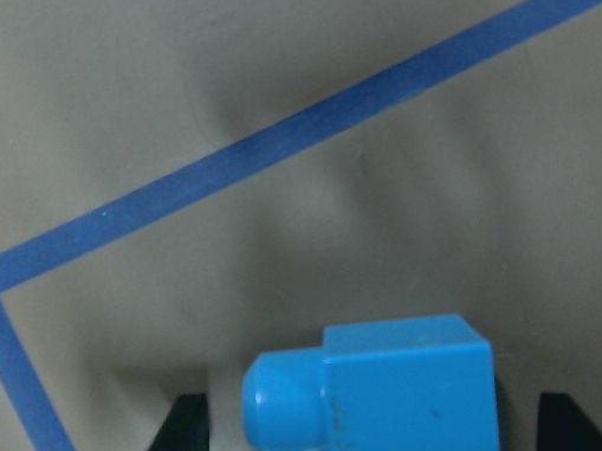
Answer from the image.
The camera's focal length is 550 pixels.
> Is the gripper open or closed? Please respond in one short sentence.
The gripper is open.
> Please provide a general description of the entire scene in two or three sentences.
The photograph shows a plain grey surface marked with dark blue strips, one running diagonally across the view and another meeting it at the left edge. A bright blue object, consisting of a boxy section with a narrower rounded section on its left, appears at the bottom of the view. Dark, blurred gripper fingers are visible on either side of it along the bottom edge.
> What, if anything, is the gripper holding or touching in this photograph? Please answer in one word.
Nothing
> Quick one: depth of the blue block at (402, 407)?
11.8 cm.
